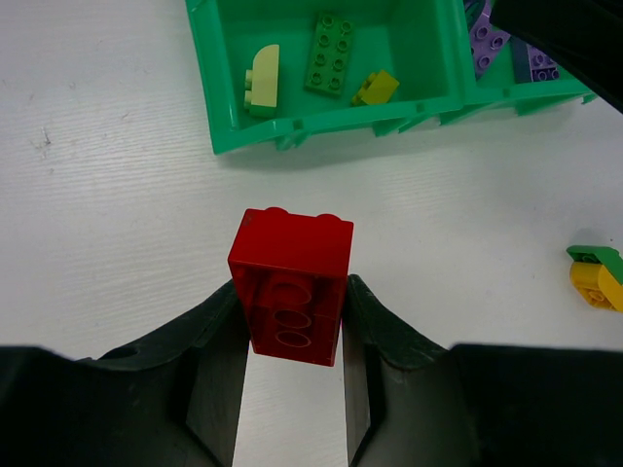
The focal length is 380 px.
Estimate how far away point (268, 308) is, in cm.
12.0
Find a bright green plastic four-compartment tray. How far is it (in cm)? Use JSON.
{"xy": [414, 39], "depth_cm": 30.0}
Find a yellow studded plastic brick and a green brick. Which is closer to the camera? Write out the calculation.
Yellow studded plastic brick: pixel (594, 281), depth ≈ 36.4 cm
Green brick: pixel (332, 44), depth ≈ 31.7 cm
Comparison: 31.7 < 36.4
Closer to the camera: green brick
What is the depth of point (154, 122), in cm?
30.3
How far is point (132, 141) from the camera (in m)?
0.300
